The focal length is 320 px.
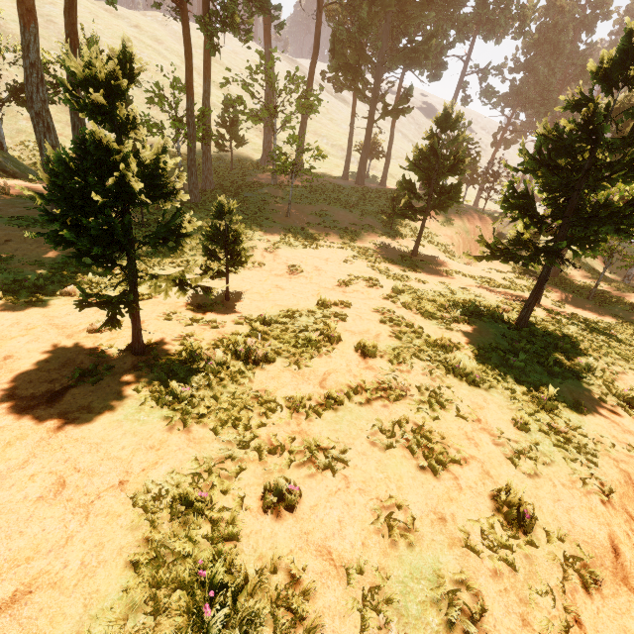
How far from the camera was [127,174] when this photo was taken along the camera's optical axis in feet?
17.3

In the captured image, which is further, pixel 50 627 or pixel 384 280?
pixel 384 280

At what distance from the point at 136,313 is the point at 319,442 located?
522 cm

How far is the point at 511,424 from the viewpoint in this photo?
24.6ft

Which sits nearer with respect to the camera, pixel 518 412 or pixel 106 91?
pixel 106 91

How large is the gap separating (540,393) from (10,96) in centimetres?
3559

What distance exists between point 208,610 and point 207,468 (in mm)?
2049

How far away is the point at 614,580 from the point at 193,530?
6.52 m

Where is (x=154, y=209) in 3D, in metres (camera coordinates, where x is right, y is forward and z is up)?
(-10.18, 19.81, 6.72)

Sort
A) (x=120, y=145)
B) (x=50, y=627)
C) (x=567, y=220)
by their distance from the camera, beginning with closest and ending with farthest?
1. (x=50, y=627)
2. (x=120, y=145)
3. (x=567, y=220)

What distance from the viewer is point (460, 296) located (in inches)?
566

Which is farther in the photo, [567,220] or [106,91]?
[567,220]

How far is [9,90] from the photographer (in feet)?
73.0

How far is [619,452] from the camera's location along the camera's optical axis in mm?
7395

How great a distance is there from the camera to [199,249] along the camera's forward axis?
16844 millimetres

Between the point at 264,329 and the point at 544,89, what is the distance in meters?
50.5

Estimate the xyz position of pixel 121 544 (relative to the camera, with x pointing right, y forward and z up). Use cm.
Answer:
(-247, 400, -287)

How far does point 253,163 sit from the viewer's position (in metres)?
34.1

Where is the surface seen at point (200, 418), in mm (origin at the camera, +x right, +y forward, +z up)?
(-2272, 6188, -1982)

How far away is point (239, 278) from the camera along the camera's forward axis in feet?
48.0

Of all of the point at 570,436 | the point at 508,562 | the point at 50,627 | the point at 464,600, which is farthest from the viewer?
the point at 570,436

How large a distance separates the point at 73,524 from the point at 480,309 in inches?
524

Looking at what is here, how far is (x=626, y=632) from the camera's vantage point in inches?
174
